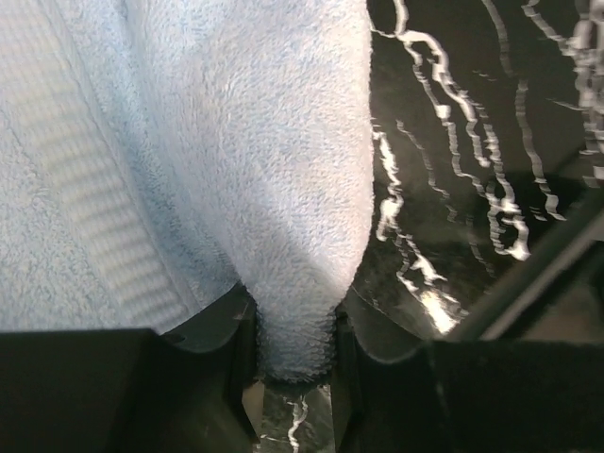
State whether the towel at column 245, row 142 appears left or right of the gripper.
Left

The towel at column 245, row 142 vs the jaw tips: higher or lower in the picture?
Higher

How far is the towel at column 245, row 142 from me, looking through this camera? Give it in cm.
9.5 centimeters

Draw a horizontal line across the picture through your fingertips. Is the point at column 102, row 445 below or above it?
Below

